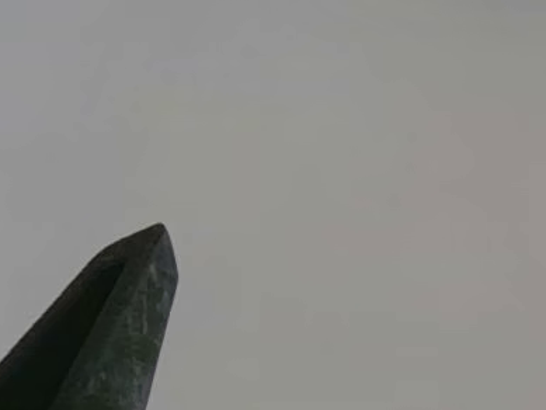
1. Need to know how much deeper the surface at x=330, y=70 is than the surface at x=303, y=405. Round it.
12 centimeters
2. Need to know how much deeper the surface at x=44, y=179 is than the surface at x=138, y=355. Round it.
18 centimeters
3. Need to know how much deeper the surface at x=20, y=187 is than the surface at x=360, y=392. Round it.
7 centimeters
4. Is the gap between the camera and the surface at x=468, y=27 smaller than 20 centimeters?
no
